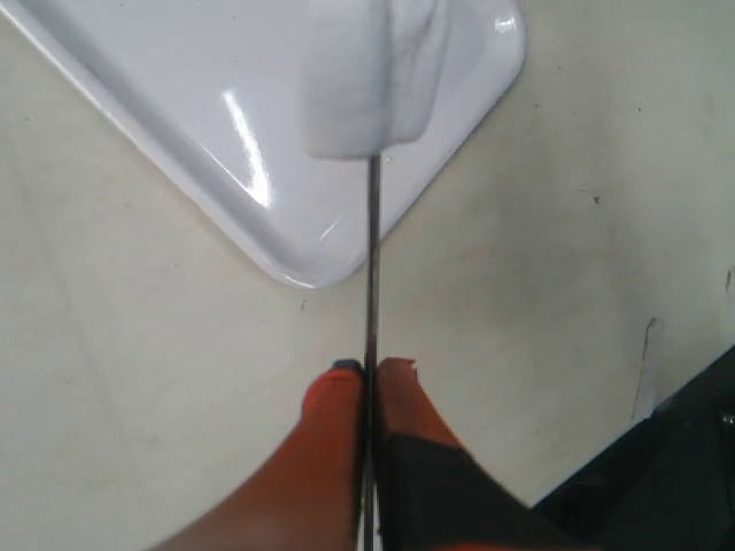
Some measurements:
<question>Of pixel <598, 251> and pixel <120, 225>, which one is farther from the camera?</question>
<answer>Farther: pixel <598, 251></answer>
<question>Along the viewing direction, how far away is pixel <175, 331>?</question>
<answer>It's roughly 0.221 m from the lens.</answer>
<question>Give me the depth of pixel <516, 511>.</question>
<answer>Estimated at 0.068 m.</answer>
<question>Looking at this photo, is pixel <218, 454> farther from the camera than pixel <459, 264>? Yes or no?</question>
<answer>no</answer>
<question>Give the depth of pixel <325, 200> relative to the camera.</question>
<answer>0.255 m, roughly.</answer>
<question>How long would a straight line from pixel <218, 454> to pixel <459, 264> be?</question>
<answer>Estimated: 0.149 m.</answer>
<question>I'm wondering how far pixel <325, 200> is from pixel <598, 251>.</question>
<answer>My estimate is 0.195 m.</answer>
